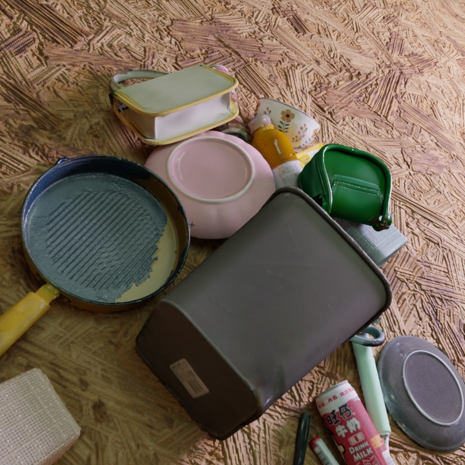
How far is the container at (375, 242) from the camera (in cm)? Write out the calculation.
Edges: (335, 218), (380, 266)
Actual span ≈ 10.4 cm
Apparent span = √((380 - 335)² + (266 - 218)²) = 66 px
Focal length ≈ 590 px
Distance = focal length × actual span / apparent span = 590 × 10.4 / 66 = 93.0 cm
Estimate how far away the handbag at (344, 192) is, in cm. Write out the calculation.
Edges: (297, 185), (391, 185)
Actual span ≈ 13.6 cm
Apparent span = 391 - 297 = 94 px
Distance = focal length × actual span / apparent span = 590 × 13.6 / 94 = 85.4 cm
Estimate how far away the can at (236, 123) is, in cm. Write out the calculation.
Edges: (216, 64), (237, 137)
Actual span ≈ 12.4 cm
Apparent span = √((237 - 216)² + (137 - 64)²) = 76 px
Distance = focal length × actual span / apparent span = 590 × 12.4 / 76 = 96.3 cm
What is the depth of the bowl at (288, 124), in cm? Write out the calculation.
Edges: (259, 98), (312, 140)
Actual span ≈ 11.3 cm
Apparent span = √((312 - 259)² + (140 - 98)²) = 68 px
Distance = focal length × actual span / apparent span = 590 × 11.3 / 68 = 98.0 cm
